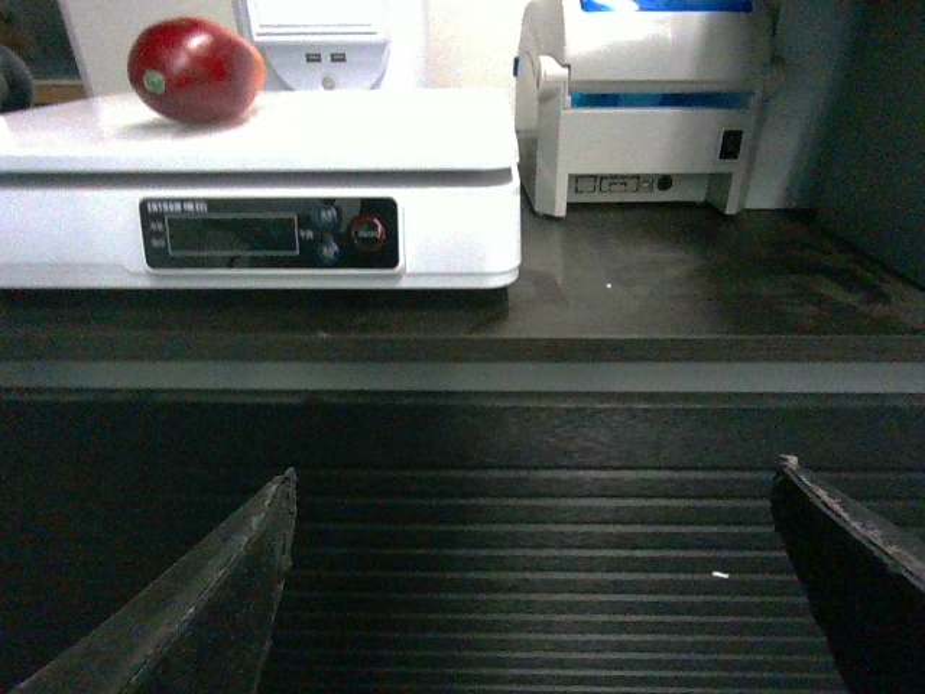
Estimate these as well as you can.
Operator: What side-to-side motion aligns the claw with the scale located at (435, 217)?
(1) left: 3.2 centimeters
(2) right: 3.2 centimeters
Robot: (1)
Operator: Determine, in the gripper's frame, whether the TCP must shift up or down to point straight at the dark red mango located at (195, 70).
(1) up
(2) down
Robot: (1)
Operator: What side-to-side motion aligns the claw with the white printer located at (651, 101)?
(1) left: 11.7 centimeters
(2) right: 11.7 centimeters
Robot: (2)
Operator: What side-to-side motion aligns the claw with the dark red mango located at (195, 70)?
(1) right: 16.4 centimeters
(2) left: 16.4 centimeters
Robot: (2)
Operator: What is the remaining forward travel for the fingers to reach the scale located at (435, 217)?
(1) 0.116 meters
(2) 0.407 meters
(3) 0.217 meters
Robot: (3)
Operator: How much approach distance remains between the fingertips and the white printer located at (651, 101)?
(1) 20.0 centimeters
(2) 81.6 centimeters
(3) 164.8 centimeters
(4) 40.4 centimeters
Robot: (4)
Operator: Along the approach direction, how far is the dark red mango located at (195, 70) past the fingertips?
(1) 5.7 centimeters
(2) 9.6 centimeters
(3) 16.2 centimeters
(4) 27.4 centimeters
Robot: (4)
